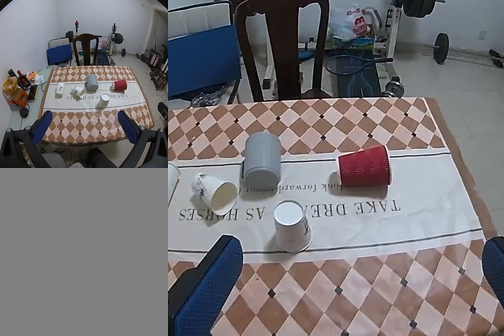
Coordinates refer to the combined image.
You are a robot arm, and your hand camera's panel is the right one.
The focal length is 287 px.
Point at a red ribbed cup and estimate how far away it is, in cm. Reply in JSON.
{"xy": [365, 167], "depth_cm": 61.5}
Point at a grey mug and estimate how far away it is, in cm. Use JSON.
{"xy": [262, 159], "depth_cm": 58.3}
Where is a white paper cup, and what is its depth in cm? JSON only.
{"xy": [293, 225], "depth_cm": 48.1}
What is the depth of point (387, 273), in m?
0.518
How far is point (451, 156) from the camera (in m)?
0.741
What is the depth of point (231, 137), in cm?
71.2
